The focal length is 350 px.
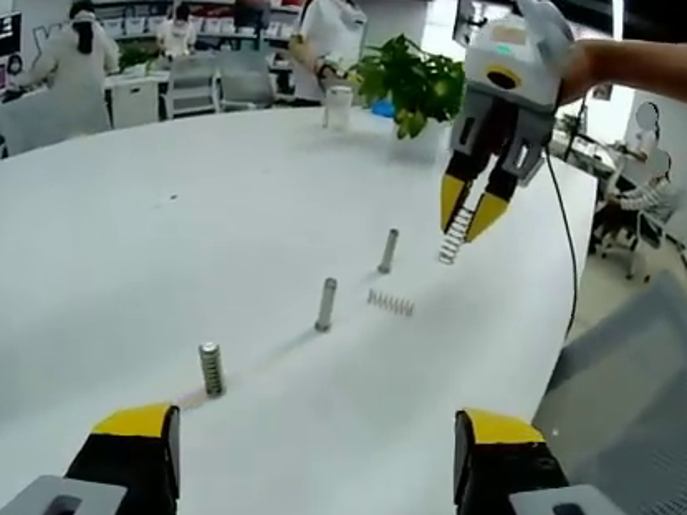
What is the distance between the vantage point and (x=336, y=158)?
82.4cm

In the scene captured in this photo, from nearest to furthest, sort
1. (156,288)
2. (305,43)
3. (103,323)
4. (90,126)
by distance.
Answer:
(103,323) → (156,288) → (90,126) → (305,43)

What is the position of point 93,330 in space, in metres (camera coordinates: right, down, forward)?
(-0.244, 0.073, 0.276)

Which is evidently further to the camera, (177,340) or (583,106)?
(583,106)

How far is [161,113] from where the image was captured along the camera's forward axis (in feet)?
8.377

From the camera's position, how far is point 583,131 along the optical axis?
2.243 m

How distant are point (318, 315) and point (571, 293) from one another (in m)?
0.408

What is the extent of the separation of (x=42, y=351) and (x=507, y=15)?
49.0 centimetres

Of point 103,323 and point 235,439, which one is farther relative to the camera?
point 103,323

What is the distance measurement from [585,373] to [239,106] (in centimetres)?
208.0

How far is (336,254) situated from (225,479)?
1.039 feet

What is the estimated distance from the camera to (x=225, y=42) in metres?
4.610

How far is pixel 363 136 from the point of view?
1.062m

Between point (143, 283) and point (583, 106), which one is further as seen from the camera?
point (583, 106)

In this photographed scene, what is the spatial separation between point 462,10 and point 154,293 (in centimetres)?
224.7

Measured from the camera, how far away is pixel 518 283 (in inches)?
18.53

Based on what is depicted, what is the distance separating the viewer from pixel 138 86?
224.0 cm

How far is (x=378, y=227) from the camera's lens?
0.546 meters

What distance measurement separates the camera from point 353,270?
437 millimetres

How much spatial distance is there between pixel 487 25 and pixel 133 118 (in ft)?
9.786

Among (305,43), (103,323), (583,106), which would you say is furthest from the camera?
(583,106)

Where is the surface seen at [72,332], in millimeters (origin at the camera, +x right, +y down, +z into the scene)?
(-267, 76, 265)

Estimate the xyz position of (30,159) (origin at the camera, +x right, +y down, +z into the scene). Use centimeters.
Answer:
(-82.1, -25.7, 62.1)
